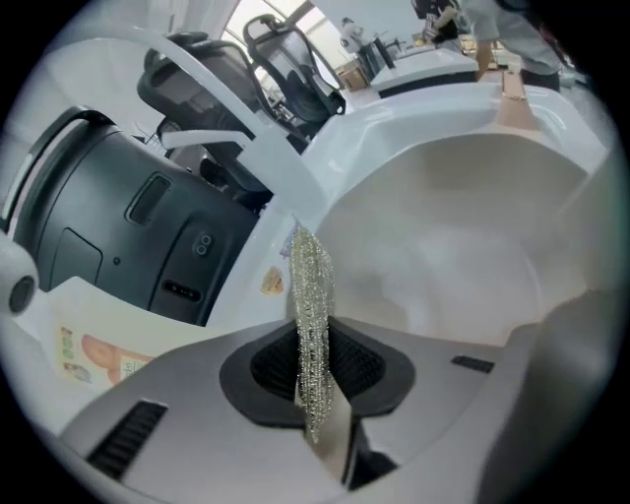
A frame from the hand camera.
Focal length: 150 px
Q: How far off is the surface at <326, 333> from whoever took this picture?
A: Around 0.089 m
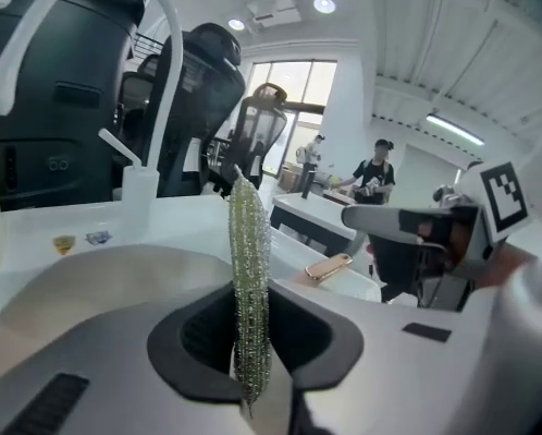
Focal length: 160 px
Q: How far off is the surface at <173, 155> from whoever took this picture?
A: Around 0.583 m
